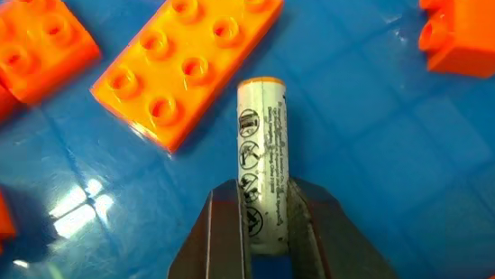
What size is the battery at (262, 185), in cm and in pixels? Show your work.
Physical span ≈ 4.9 cm
Edge pixels: (262, 78), (262, 254)
Apparent span = 254 - 78 = 176 px
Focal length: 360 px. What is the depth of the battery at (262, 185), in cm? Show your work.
Depth = focal length * physical span / apparent span = 360 * 4.9 / 176 = 10.0 cm
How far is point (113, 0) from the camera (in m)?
0.129
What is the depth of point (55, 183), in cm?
11.3
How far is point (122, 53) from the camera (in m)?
0.123
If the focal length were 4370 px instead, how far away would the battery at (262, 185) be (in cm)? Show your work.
Depth = focal length * physical span / apparent span = 4370 * 4.9 / 176 = 121.7 cm
